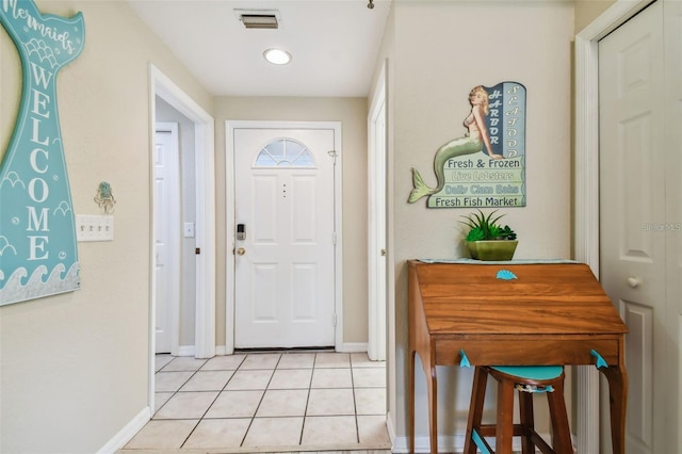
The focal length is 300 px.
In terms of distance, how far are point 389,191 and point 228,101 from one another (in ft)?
6.22

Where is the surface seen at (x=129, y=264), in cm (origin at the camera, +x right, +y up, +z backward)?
(-115, -20, -163)

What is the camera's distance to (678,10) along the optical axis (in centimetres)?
110

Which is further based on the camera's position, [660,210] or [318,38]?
[318,38]

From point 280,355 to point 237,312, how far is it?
0.54 meters

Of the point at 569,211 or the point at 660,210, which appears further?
the point at 569,211

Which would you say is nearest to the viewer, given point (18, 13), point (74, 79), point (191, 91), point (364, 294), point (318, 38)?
point (18, 13)

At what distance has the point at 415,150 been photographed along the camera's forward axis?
1.50 meters

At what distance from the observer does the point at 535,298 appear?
1.22 meters

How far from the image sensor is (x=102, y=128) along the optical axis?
146 cm

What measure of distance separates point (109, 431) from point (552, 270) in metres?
2.22

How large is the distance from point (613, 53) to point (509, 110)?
1.47 ft

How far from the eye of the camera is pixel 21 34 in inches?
42.8

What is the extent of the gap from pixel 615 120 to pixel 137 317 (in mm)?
2589

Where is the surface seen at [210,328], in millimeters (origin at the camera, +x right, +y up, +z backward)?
(-1131, -881, -2609)

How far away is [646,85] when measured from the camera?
4.01 feet

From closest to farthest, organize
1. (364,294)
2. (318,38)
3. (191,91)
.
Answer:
(318,38) → (191,91) → (364,294)

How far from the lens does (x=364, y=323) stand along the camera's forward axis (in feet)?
8.94

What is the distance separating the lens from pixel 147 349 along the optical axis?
69.8 inches

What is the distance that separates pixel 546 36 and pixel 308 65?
4.74ft

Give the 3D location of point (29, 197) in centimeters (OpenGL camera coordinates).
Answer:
(-114, 11, -110)

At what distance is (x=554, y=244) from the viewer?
59.6 inches

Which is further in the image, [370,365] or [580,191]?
[370,365]
